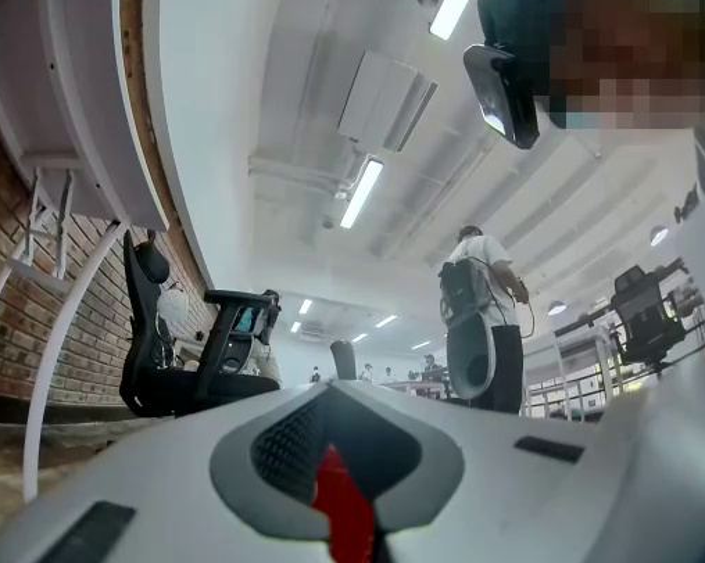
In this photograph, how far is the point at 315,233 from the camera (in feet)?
11.658

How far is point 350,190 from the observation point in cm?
254.3

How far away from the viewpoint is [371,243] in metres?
3.884

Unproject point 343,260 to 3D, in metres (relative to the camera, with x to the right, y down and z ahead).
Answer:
(-0.181, -0.441, 4.257)

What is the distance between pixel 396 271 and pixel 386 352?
2.356 m

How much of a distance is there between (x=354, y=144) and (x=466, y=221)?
2.411m

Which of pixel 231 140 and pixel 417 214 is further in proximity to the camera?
pixel 417 214

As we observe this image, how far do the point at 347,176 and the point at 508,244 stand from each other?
3.638m

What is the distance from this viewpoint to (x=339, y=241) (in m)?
3.798

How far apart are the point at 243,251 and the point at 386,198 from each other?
2.307 m

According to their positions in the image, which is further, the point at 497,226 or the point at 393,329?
the point at 393,329

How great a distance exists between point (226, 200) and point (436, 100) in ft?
8.305

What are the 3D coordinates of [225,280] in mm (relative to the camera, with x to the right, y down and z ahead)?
(-1536, -4, 2269)

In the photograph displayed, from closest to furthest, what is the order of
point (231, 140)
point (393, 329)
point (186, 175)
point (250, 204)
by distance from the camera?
point (186, 175), point (231, 140), point (250, 204), point (393, 329)

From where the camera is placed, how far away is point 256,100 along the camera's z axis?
5.235 ft

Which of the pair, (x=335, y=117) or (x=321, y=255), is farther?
(x=321, y=255)

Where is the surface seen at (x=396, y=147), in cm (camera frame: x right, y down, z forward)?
(51.8, -149.2, 210.8)

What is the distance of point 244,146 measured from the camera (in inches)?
70.32

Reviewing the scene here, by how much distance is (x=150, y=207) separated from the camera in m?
0.317

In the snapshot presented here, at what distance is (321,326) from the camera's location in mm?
5284

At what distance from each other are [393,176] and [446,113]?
1.062m

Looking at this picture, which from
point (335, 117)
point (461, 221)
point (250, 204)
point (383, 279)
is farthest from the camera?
point (383, 279)

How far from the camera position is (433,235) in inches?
146.75
